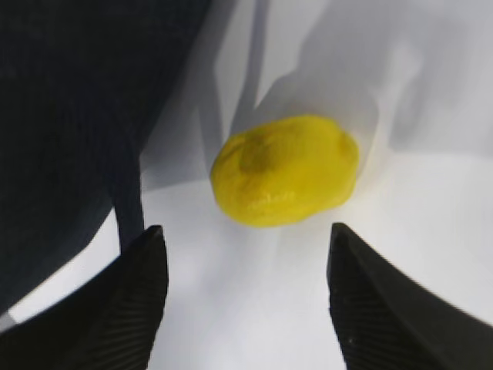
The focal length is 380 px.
Input: how far should the hand go to the side and up or down to be in front of the lemon
Output: right 1.7 centimeters, up 0.8 centimeters
Input: In the approach direction, what's the distance between the fingertips and the lemon?
Options: 2.2 centimeters | 4.3 centimeters | 8.3 centimeters
Output: 4.3 centimeters
